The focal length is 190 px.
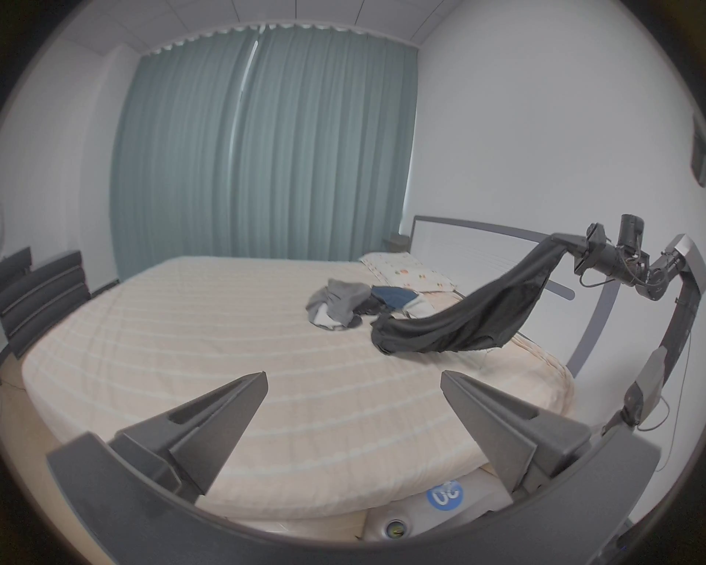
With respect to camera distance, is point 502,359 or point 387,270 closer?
point 502,359

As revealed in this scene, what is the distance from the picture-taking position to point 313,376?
1.443 ft

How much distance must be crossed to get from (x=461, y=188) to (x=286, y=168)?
1419mm

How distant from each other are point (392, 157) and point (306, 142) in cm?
83.5

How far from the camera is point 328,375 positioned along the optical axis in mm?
449

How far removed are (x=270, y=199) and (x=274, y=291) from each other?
110.9 cm

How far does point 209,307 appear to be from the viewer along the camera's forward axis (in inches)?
25.43

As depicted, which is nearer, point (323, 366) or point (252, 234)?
point (323, 366)

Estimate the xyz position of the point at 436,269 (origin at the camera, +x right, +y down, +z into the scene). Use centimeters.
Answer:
(58.6, -8.6, 127.0)

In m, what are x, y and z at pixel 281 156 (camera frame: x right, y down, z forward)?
(-0.623, -1.104, 1.440)

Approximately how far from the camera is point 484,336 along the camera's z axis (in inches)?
15.76

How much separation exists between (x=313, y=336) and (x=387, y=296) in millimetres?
353

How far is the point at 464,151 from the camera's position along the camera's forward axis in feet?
3.211

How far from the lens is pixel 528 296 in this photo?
0.307 meters

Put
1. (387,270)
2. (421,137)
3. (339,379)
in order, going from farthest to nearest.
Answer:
(421,137) > (387,270) > (339,379)

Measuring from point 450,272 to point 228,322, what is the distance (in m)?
1.197

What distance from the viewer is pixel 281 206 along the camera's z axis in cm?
159.9

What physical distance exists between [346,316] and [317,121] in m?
1.749

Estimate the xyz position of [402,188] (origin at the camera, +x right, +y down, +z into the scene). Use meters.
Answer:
(0.505, -0.947, 1.782)

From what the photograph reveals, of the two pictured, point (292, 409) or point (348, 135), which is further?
point (348, 135)

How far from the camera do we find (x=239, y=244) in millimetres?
1632

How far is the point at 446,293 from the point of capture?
1.067 metres

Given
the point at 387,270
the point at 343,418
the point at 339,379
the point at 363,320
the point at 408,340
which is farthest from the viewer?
the point at 387,270
